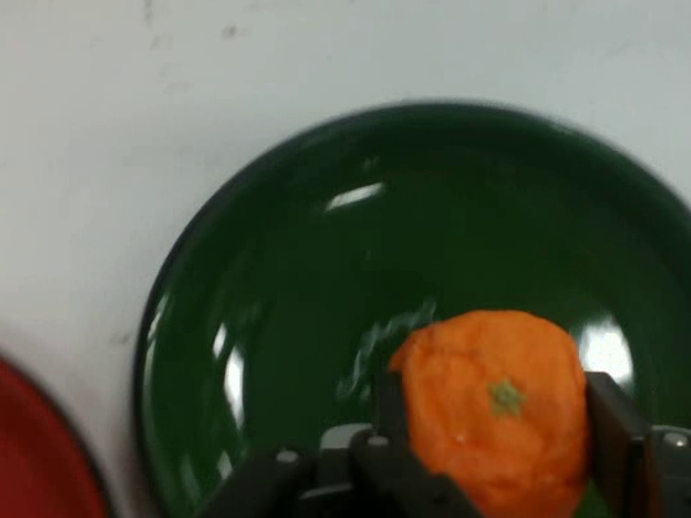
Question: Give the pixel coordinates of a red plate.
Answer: (3, 480)

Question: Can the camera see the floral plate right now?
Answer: No.

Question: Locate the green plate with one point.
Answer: (284, 336)

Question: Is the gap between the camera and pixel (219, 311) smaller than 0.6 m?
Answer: Yes.

